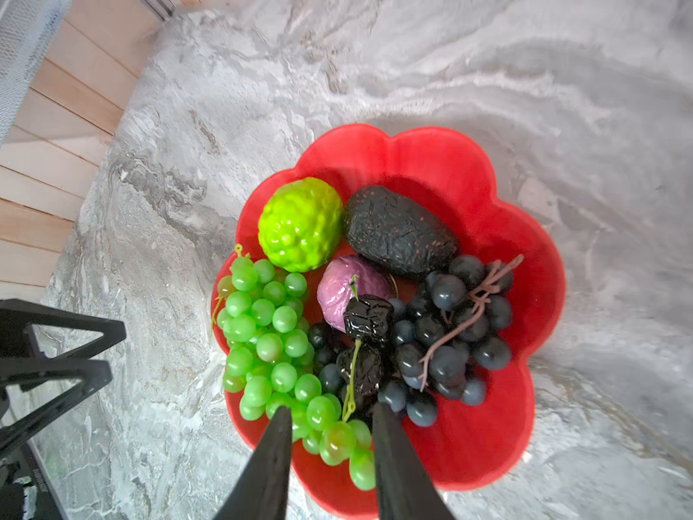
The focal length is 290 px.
Need the farther of point <246, 47> and the purple ball located at <345, 288> from the camera.
point <246, 47>

Tell me if the bumpy lime-green ball located at <299, 225> is nearer to the camera than 4 inches.
nope

Say whether point <60, 178> sits closer to the lens than point <610, 105> does.
nope

From this vantage point, how far off is the red fruit bowl located at <451, 148>? Answer in inches. A rough figure will do.
8 inches

